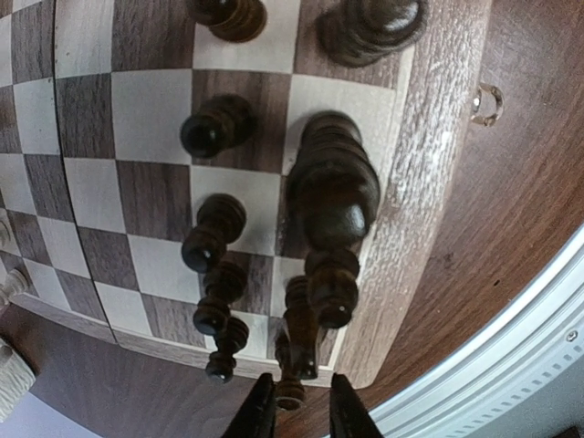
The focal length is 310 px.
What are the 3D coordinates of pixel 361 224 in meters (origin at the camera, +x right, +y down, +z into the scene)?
(0.008, 0.000, 0.042)

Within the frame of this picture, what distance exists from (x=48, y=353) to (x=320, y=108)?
344 mm

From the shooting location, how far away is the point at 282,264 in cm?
10.9

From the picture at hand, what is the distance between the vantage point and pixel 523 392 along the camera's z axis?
18.7 centimetres

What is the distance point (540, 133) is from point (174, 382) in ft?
0.915

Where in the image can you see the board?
[430,179]

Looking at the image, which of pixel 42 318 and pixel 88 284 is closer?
pixel 88 284

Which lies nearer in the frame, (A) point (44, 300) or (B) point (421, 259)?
(B) point (421, 259)

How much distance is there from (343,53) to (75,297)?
16.8cm

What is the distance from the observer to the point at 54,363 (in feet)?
0.770

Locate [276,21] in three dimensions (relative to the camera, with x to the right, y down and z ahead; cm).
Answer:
(-0.6, -5.6, 7.1)

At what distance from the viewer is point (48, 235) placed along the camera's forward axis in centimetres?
11.3

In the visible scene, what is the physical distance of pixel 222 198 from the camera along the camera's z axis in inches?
3.76

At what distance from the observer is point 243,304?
0.121 metres

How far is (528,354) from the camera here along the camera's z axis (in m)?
0.163

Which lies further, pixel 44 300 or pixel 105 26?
pixel 44 300

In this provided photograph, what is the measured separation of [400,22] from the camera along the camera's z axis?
33 mm

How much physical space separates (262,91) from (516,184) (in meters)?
0.111
